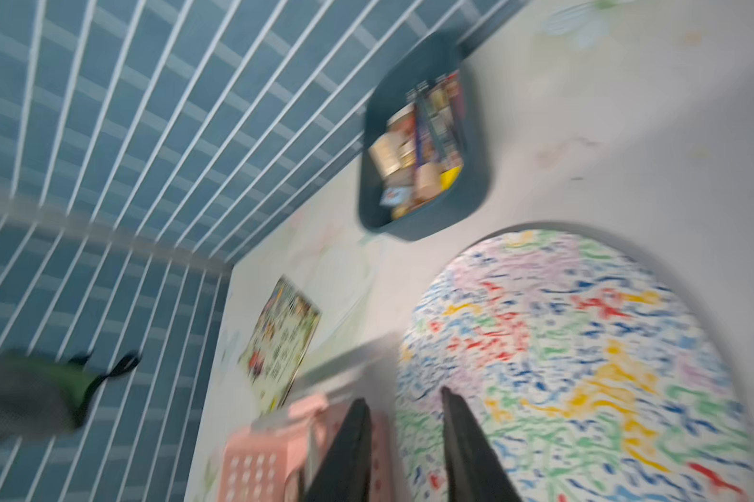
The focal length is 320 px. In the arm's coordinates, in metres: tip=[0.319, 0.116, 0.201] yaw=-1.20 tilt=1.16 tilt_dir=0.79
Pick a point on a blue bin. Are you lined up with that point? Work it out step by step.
Blue bin: pixel (435, 58)
Going straight down, the gripper lands at: (595, 422)
Gap right in the picture ≈ -0.079 m
Gap up in the picture ≈ 0.404 m
Picture right, in the arm's axes = (cos(yaw), sin(yaw)) = (cos(-1.20), sin(-1.20)) = (0.362, -0.932)
Picture up, in the arm's axes = (-sin(yaw), cos(yaw)) = (0.932, 0.362)
Move = gap right · picture right + gap up · picture up = -0.079 · (0.362, -0.932) + 0.404 · (0.932, 0.362) = (0.348, 0.220) m
Goal = tip + move = (0.319, 0.116) + (0.348, 0.220) = (0.667, 0.336) m
Distance to move = √(0.348² + 0.220²) = 0.412 m
Lined up (within 0.02 m)? 0.412 ≥ 0.02, so no
